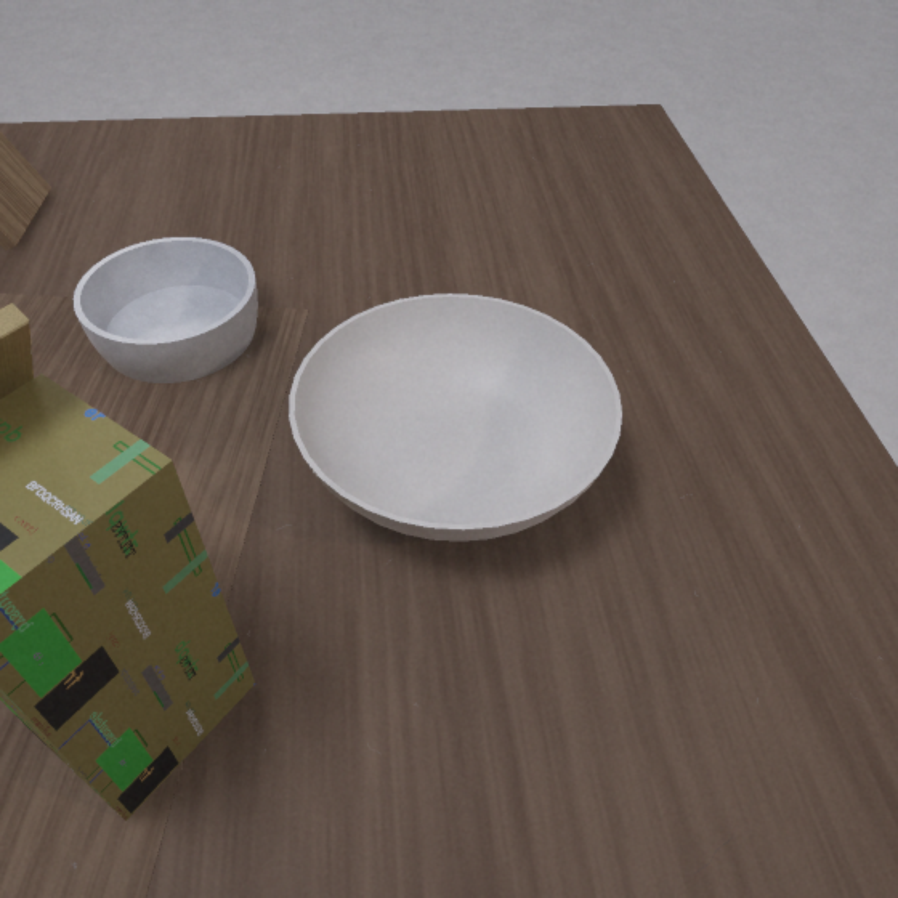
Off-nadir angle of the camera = 42°
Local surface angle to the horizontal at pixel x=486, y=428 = 0°
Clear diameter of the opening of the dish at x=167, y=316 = 4.3 in
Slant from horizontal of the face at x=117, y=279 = 83°
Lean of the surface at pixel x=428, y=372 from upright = 53°
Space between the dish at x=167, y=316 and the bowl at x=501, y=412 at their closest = 2.9 in
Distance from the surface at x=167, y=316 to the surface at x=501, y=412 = 9.9 in
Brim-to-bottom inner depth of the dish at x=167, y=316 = 1.4 in
